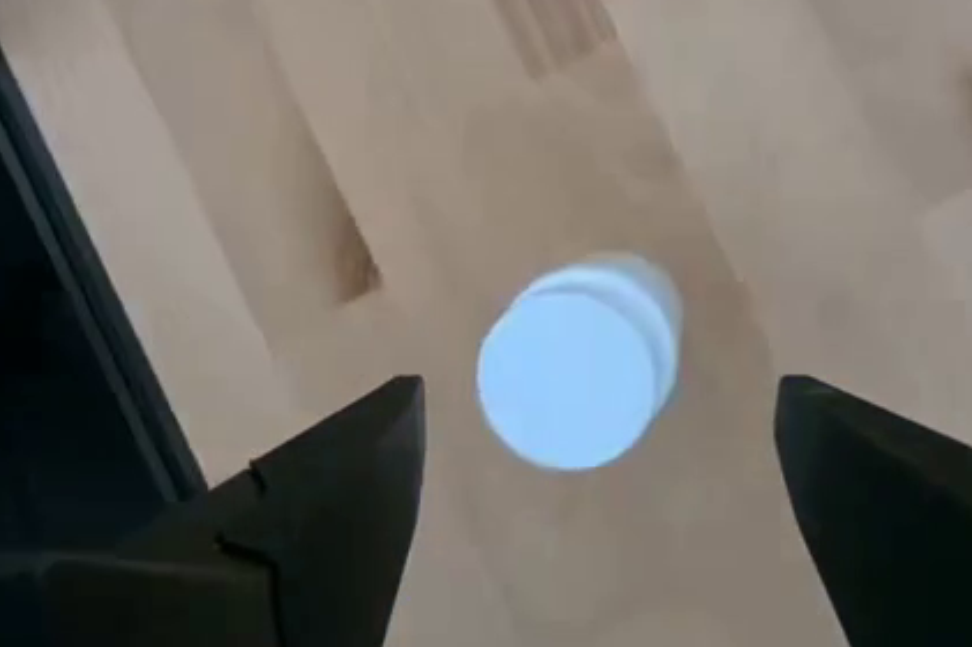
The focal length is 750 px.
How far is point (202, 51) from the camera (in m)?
0.230
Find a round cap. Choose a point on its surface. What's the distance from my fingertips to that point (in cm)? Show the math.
Where the fingertips would meet: pixel (597, 404), depth ≈ 10.9 cm
Round cap: pixel (564, 368), depth ≈ 14.1 cm
Forward = object depth - fingertip depth = 14.1 - 10.9 = 3.2 cm
Right of the fingertips ≈ -0.3 cm
Down from the fingertips ≈ -0.1 cm
Straight-line distance = √(forward² + right² + down²) = √(3.2² + (-0.3)² + (-0.1)²) = 3.2 cm
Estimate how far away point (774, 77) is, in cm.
19.1
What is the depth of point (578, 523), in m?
0.217
